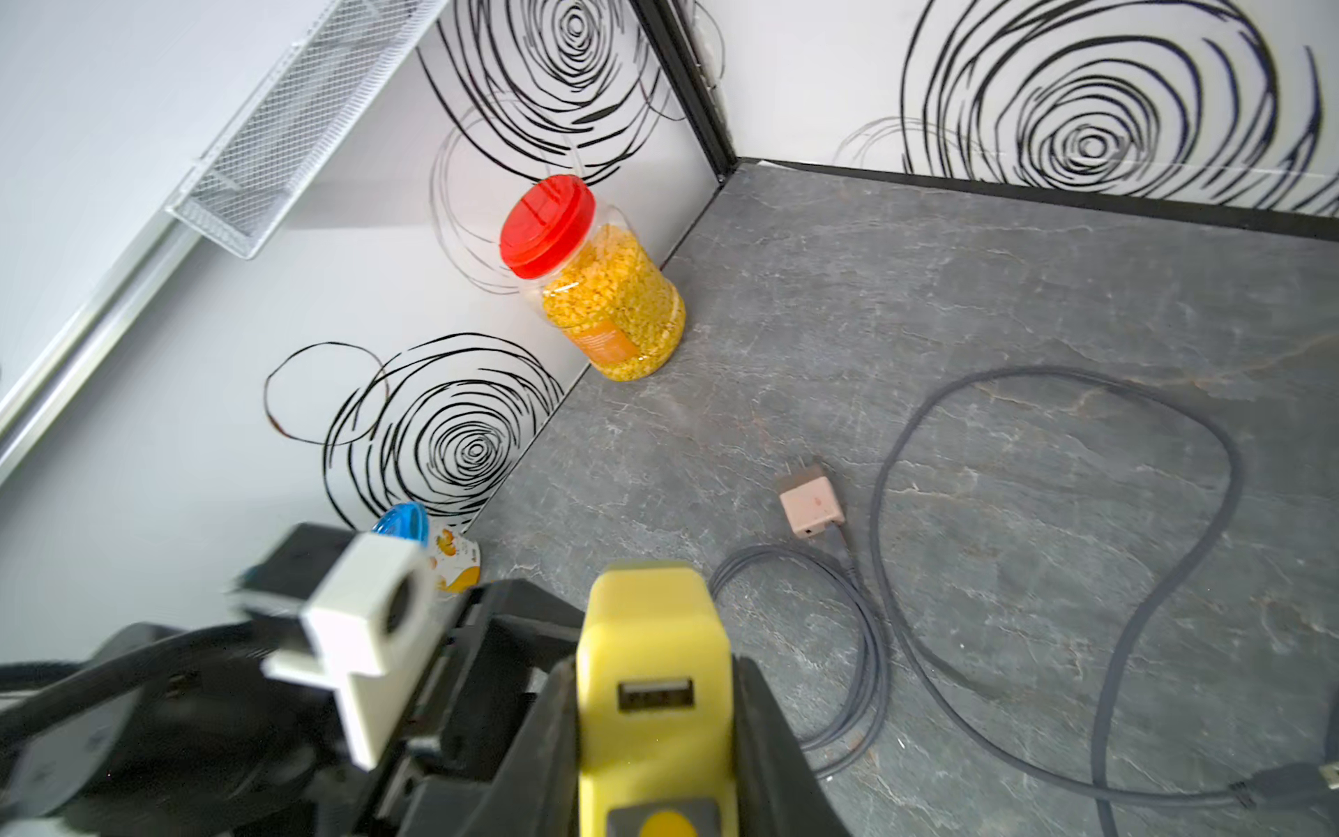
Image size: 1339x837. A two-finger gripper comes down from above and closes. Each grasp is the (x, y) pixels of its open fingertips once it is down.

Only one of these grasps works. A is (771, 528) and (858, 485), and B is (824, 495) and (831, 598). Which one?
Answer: A

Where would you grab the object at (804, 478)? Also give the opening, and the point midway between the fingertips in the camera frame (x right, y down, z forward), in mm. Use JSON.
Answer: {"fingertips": [[779, 520], [849, 491]], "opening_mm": 62, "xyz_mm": [133, 70, 395]}

